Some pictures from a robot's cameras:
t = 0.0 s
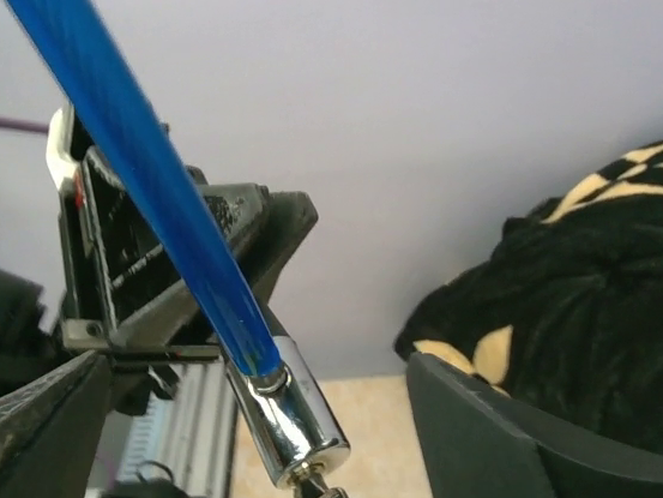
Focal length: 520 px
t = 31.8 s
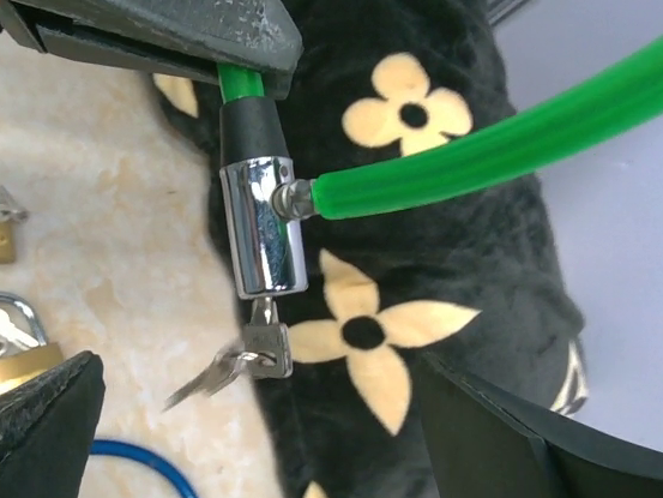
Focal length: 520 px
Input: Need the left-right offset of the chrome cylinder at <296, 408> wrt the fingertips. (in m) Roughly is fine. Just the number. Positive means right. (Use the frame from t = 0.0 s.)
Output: +0.01
